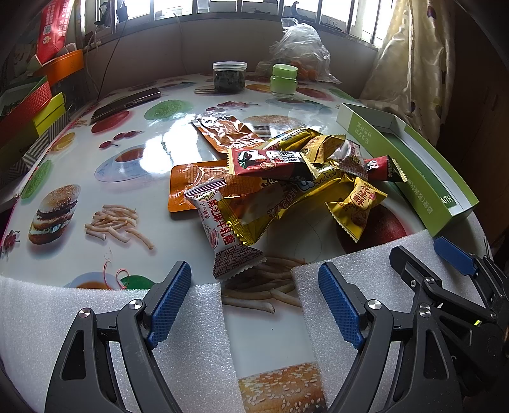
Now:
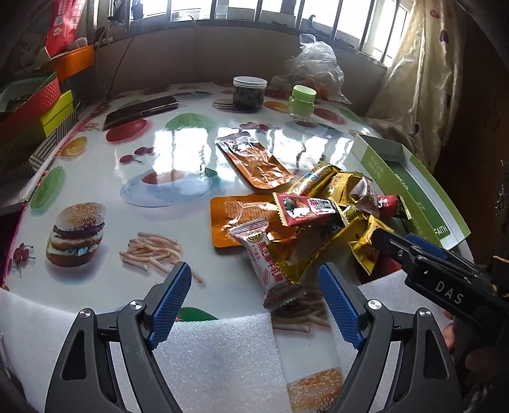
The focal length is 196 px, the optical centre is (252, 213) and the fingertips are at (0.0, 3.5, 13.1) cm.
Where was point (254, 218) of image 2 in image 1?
[212, 179]
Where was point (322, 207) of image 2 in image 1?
[284, 157]
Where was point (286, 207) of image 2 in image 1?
[239, 159]
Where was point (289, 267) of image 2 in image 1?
[242, 227]
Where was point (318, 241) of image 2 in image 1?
[281, 197]
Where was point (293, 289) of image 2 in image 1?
[249, 254]
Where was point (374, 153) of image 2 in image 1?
[360, 118]
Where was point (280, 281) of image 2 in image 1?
[231, 243]
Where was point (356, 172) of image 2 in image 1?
[338, 134]
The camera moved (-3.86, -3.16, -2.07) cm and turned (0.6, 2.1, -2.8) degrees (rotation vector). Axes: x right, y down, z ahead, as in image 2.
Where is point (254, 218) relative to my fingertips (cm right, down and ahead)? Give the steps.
In image 1: (212, 179)
Lens distortion: small
Without the rotation = (212, 179) rotated by (-0.6, -2.1, 2.8) degrees = (206, 179)
Parallax in x = 206 − 254 = -48 px
Pixels from centre = 206 − 252 = -46 px
Depth = (focal length × move right − pixels from centre × move ahead) ÷ parallax = (196 × (-3.86) − (-46) × (-2.07)) ÷ (-48) = (-756.56 − 95.22) ÷ (-48) = -851.78 ÷ (-48) = 17.7 cm
Right of the camera = (x − centre x) × depth ÷ focal length = (254 − 252) × 17.7 ÷ 196 = 0.2 cm
Down from the camera = (y − centre y) × depth ÷ focal length = (218 − 213) × 17.7 ÷ 196 = 0.5 cm
From the fingertips = (right, down, depth) − fingertips = (0.2, 0.5, 17.7) − (0.0, 3.5, 13.1) = (0.2, -3.0, 4.6) cm
Between the fingers? no
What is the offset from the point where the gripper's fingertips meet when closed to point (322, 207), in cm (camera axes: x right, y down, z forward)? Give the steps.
In image 1: (284, 157)
Lens distortion: small
Without the rotation = (284, 157) rotated by (-0.6, -2.1, 2.8) degrees = (279, 161)
Parallax in y = 161 − 207 = -46 px
Pixels from centre = 161 − 213 = -52 px
Depth = (focal length × move down − pixels from centre × move ahead) ÷ parallax = (196 × (-3.16) − (-52) × (-2.07)) ÷ (-46) = (-619.36 − 107.64) ÷ (-46) = -727 ÷ (-46) = 15.8 cm
Right of the camera ≈ 5.9 cm
Down from the camera ≈ -0.5 cm
From the fingertips = (right, down, depth) − fingertips = (5.9, -0.5, 15.8) − (0.0, 3.5, 13.1) = (5.9, -4.0, 2.7) cm
Between the fingers? no
